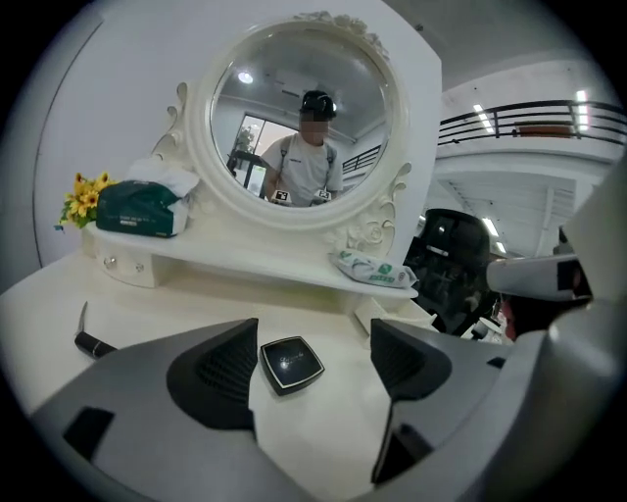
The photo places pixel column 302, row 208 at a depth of 31.4 cm.
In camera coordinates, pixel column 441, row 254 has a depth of 45.9 cm.
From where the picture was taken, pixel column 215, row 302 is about 22.7 cm away.
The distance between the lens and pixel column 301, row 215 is 31.0 cm.
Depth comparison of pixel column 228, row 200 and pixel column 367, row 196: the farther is pixel column 367, row 196.
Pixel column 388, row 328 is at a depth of 7.1 cm.
